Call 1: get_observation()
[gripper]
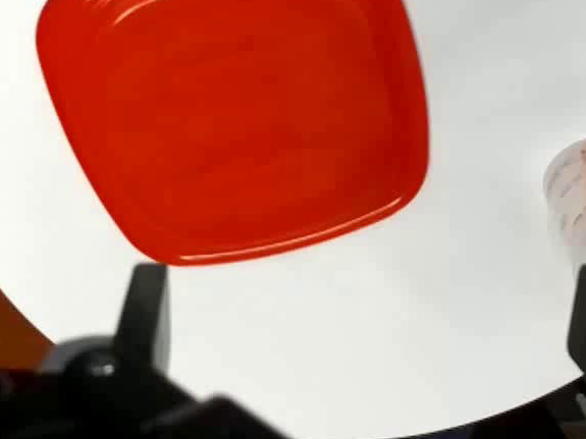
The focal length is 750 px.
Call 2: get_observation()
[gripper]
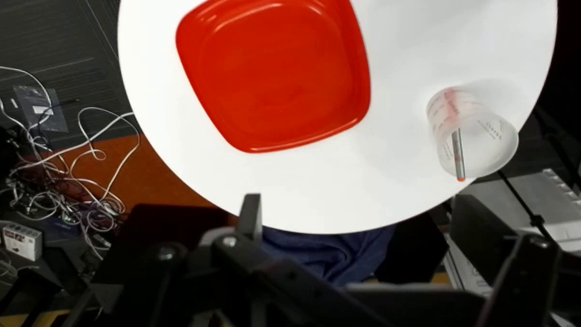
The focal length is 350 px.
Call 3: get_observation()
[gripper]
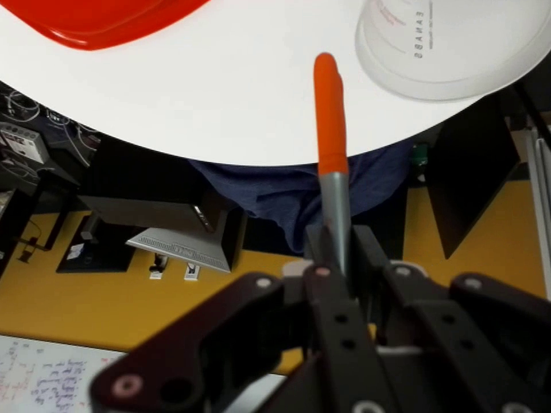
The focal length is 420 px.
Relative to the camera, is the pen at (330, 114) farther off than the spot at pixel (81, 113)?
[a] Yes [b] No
[b] No
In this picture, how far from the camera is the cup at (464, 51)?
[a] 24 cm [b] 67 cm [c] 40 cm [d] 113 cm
[a] 24 cm
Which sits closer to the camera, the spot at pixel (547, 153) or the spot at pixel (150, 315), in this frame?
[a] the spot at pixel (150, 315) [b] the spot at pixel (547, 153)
[b] the spot at pixel (547, 153)
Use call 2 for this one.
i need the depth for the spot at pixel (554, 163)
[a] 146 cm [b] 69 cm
[a] 146 cm
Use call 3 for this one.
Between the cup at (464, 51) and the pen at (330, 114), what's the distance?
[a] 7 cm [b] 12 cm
[b] 12 cm
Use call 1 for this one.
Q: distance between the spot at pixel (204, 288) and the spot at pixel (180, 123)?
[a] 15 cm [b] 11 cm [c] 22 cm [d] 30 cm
[a] 15 cm
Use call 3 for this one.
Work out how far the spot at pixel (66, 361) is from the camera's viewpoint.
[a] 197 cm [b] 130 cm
[a] 197 cm
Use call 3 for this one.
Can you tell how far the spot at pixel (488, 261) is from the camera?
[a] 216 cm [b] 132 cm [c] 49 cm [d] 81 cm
[b] 132 cm
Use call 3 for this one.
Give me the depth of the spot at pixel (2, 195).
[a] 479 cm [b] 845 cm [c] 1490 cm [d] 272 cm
[d] 272 cm
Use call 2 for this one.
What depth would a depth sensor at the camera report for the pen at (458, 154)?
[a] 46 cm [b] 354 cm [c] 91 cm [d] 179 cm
[a] 46 cm
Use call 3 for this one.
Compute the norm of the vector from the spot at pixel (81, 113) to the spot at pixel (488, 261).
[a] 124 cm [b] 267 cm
[a] 124 cm
